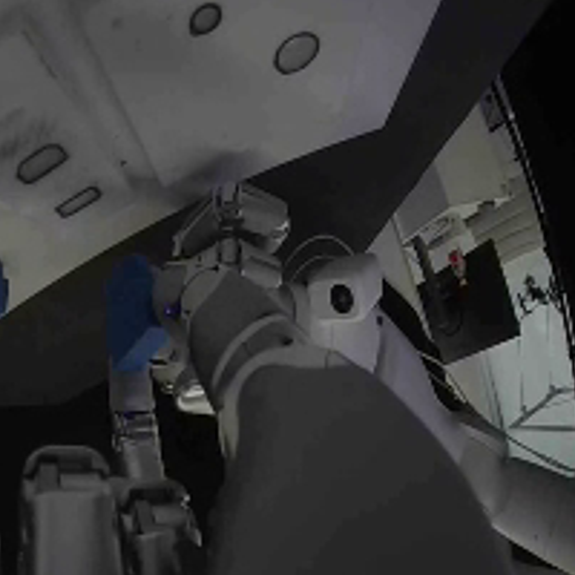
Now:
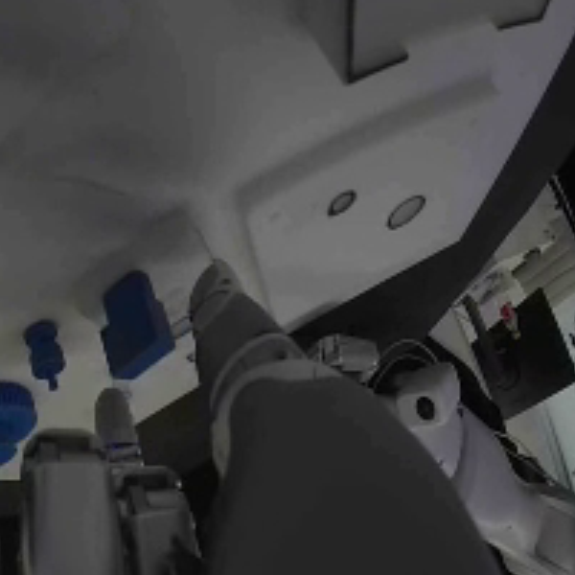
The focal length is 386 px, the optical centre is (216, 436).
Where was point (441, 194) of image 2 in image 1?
[340, 41]
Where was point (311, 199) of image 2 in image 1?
[163, 8]
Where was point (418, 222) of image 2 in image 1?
[316, 72]
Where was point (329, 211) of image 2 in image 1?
[190, 27]
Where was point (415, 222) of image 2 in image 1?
[312, 71]
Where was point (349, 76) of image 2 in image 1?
out of view
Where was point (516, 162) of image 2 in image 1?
[444, 39]
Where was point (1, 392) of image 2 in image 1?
out of view
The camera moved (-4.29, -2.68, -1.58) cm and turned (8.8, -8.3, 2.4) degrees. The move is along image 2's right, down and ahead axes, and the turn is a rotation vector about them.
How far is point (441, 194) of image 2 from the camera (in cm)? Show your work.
Same point in image 1: (340, 41)
Lens distortion: too large to triangulate
Depth ≈ 16.3 cm
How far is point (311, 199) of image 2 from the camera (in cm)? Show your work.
Same point in image 1: (163, 8)
Lens distortion: too large to triangulate
Depth ≈ 13.3 cm
